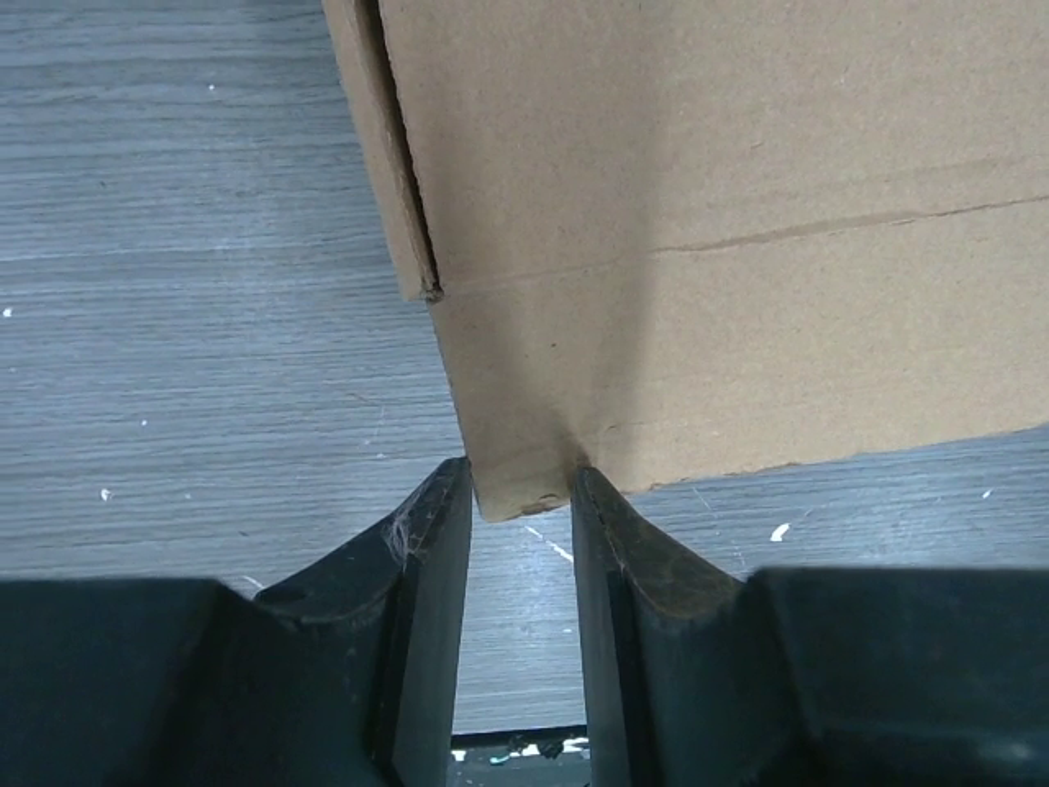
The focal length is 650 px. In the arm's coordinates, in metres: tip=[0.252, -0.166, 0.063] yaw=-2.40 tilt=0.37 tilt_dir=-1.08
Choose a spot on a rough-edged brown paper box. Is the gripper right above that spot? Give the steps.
Rough-edged brown paper box: pixel (712, 236)
Spot straight below the gripper: (515, 469)
Gap right in the image ≈ 0.034 m
Gap up in the image ≈ 0.057 m
Image right, in the arm's axes = (cos(yaw), sin(yaw)) = (cos(-2.40), sin(-2.40)) = (-0.737, -0.675)
Image up, in the arm's axes = (-sin(yaw), cos(yaw)) = (0.675, -0.737)
Move = gap right × image right + gap up × image up = 0.034 × (-0.737, -0.675) + 0.057 × (0.675, -0.737) = (0.013, -0.065) m
Target = tip + move = (0.252, -0.166) + (0.013, -0.065) = (0.265, -0.231) m
Length of the move = √(0.013² + (-0.065)²) = 0.066 m
Lined up (within 0.02 m)? 0.066 ≥ 0.02, so no
